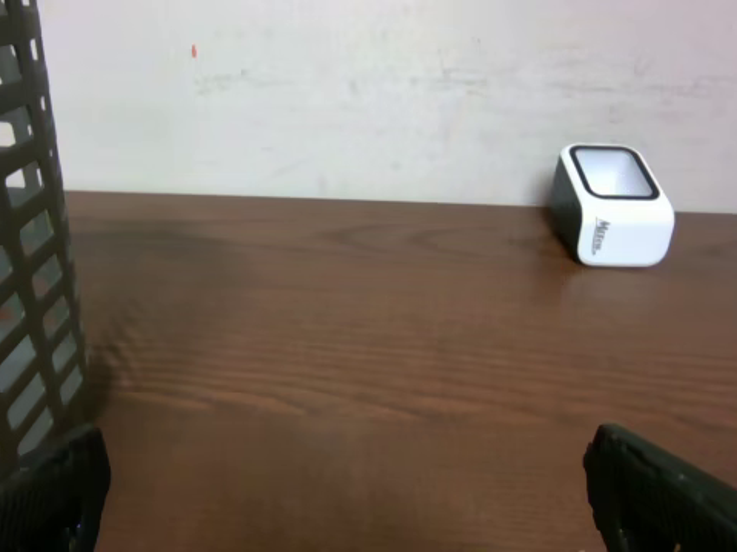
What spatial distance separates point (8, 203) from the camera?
20.1cm

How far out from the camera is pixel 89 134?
581 millimetres

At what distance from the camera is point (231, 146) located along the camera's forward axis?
1.916 feet

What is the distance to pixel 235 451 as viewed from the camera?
0.952 ft

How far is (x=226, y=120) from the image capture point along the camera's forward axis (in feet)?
1.867

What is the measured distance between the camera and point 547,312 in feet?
1.398

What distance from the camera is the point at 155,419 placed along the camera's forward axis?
0.307 meters

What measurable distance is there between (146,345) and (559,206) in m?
0.432

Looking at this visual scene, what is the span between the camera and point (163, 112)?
0.566 meters

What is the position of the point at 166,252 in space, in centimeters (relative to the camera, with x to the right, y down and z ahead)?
(-20.2, -2.4, 48.9)

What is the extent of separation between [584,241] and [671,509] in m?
0.444

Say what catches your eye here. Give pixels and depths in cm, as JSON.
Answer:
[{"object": "scanner", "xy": [611, 206], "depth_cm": 47.0}]

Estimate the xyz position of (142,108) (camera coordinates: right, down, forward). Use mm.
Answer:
(-264, -196, 565)

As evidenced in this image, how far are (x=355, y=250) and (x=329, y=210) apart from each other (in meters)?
0.099

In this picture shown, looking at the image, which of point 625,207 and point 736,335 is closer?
point 736,335

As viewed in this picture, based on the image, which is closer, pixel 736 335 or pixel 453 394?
pixel 453 394

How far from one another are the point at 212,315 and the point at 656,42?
1.697ft

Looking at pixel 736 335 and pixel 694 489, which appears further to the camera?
pixel 736 335
